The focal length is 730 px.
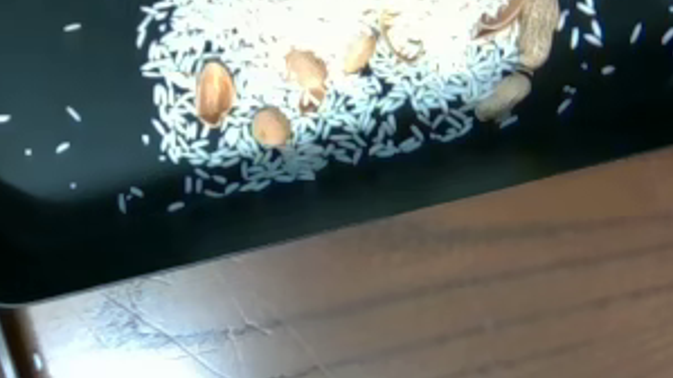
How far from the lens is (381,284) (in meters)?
0.28

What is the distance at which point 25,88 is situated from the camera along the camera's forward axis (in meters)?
0.23

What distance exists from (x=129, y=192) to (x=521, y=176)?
5.09 inches

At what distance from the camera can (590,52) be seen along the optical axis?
270 millimetres

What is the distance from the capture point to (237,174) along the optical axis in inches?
9.98

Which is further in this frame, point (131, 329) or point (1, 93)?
point (131, 329)

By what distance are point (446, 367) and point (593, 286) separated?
6.2 cm

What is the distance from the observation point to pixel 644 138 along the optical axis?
0.842 ft

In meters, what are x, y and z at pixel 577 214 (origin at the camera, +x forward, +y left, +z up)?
(0.284, -0.086, -0.009)

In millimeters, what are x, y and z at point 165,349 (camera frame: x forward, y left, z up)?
(263, 63, -59)

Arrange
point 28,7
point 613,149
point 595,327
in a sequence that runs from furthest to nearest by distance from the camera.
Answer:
point 595,327, point 613,149, point 28,7

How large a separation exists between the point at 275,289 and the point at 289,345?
23 mm

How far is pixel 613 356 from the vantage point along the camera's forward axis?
0.30 meters

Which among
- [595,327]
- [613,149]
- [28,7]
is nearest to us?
[28,7]

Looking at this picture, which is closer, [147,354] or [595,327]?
[147,354]

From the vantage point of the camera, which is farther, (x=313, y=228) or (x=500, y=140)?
(x=500, y=140)

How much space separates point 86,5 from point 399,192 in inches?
4.79

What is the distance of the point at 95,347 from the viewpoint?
0.845 ft

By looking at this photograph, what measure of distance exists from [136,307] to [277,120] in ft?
0.28

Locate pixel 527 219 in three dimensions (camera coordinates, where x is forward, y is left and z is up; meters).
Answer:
(0.281, -0.068, -0.011)

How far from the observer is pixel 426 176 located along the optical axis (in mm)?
259

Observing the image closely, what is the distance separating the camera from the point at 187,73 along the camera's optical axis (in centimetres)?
24.3

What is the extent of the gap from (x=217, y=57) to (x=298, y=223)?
62 mm
